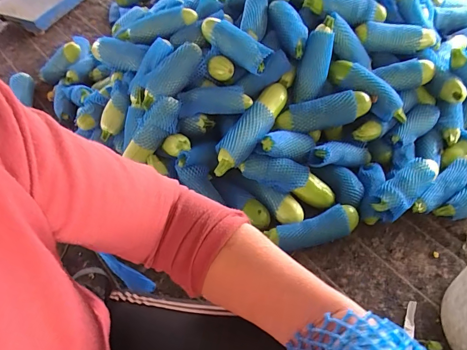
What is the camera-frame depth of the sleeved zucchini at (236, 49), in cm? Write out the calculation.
Edge pixels: (201, 23), (264, 65)
Actual size across the view ≈ 19.2 cm
Apparent size = √((264 - 201)² + (65 - 23)²) = 76 px
Focal length ≈ 340 px
Depth = focal length × actual size / apparent size = 340 × 19.2 / 76 = 85.9 cm
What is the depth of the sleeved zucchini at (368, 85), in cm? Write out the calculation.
Edge pixels: (331, 63), (405, 118)
Actual size across the view ≈ 24.1 cm
Apparent size = √((405 - 331)² + (118 - 63)²) = 92 px
Depth = focal length × actual size / apparent size = 340 × 24.1 / 92 = 89.1 cm
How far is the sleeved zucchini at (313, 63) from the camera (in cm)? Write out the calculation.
Edge pixels: (323, 23), (304, 101)
Actual size across the view ≈ 20.5 cm
Apparent size = √((323 - 304)² + (101 - 23)²) = 80 px
Depth = focal length × actual size / apparent size = 340 × 20.5 / 80 = 87.1 cm
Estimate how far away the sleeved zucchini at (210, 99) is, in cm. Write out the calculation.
Edge pixels: (179, 101), (250, 98)
Actual size across the view ≈ 18.1 cm
Apparent size = √((250 - 179)² + (101 - 98)²) = 71 px
Depth = focal length × actual size / apparent size = 340 × 18.1 / 71 = 86.7 cm
